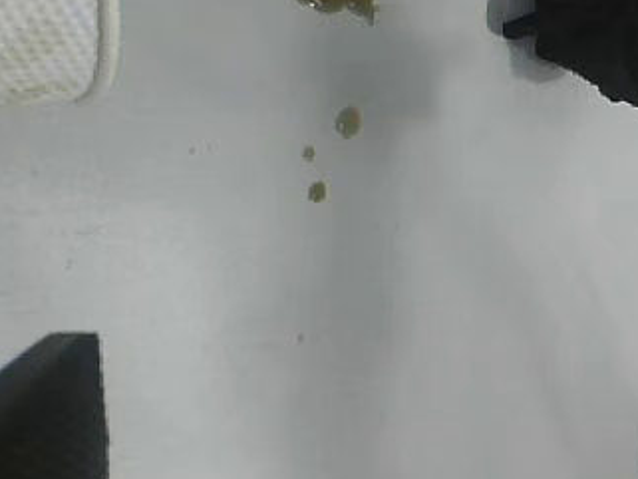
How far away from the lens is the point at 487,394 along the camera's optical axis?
1.473ft

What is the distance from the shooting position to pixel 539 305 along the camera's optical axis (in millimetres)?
446

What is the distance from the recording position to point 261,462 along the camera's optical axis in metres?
0.40

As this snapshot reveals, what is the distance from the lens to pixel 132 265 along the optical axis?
0.36m

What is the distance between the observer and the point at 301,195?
366 millimetres

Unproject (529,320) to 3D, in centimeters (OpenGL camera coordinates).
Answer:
(9.2, -3.6, -44.7)

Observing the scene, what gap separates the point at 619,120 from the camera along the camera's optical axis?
43.7 cm

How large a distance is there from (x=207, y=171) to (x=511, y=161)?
0.13 meters

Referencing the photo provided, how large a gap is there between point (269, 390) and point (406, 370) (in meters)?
0.06

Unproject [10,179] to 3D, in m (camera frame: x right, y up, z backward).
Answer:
(-0.097, 0.019, -0.332)

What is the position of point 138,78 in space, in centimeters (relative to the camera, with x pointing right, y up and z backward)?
(-5.8, 5.2, -33.0)

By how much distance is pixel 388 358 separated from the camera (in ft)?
1.36

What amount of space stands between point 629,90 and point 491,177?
6.5 cm

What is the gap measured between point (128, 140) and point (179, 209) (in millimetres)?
30

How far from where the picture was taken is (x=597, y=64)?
371mm

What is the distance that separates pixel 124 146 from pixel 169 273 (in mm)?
47

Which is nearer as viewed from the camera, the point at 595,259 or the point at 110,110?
the point at 110,110

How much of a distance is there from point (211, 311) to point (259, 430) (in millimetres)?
55

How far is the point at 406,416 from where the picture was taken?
42.9 cm

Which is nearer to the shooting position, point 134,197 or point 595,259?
point 134,197
